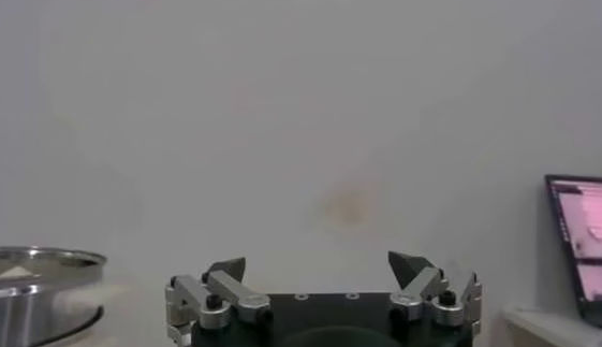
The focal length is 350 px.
measured depth of the surface at (522, 182) (mm) = 661
sensor-to-surface at (52, 239) distance (mm) = 692
Euclidean distance the surface at (432, 134) to the surface at (351, 163) (mm) = 167
